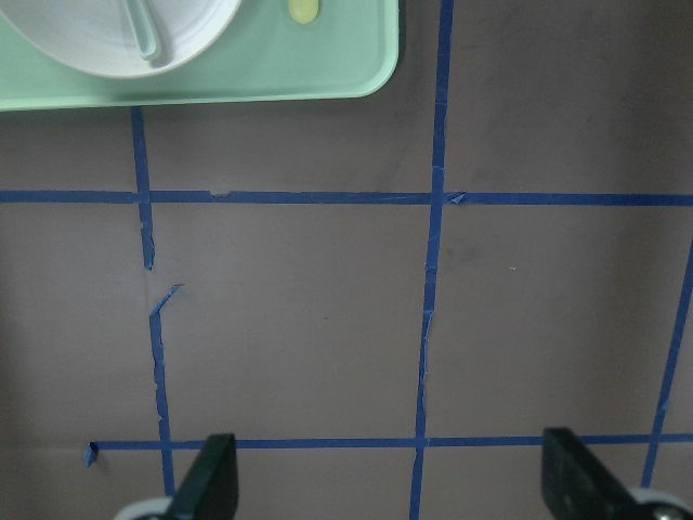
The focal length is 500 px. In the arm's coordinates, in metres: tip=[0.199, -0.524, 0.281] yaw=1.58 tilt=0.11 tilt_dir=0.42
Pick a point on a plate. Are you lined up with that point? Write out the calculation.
Plate: at (88, 35)
Where the gripper would land: (350, 262)
Gap right in the image ≈ -0.193 m
Gap up in the image ≈ 0.186 m
Image right, in the arm's axes = (cos(yaw), sin(yaw)) = (cos(1.58), sin(1.58)) = (-0.009, 1.000)
Image up, in the arm's axes = (-sin(yaw), cos(yaw)) = (-1.000, -0.009)
Move = gap right * image right + gap up * image up = -0.193 * (-0.009, 1.000) + 0.186 * (-1.000, -0.009) = (-0.184, -0.195) m
Goal = tip + move = (0.199, -0.524) + (-0.184, -0.195) = (0.015, -0.719) m
Distance to move = sqrt((-0.184)^2 + (-0.195)^2) = 0.268 m
Lined up (within 0.02 m)? 0.268 >= 0.02, so no
